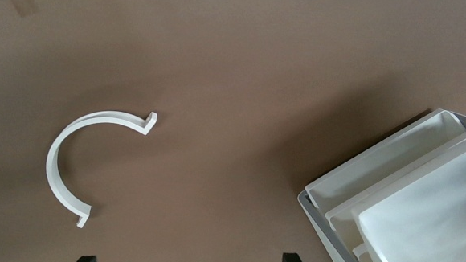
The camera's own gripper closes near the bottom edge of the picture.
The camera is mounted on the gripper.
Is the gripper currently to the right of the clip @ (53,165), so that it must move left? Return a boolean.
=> True
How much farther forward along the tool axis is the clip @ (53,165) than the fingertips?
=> About 0.248 m.
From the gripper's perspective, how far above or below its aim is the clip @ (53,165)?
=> Up by 0.009 m.
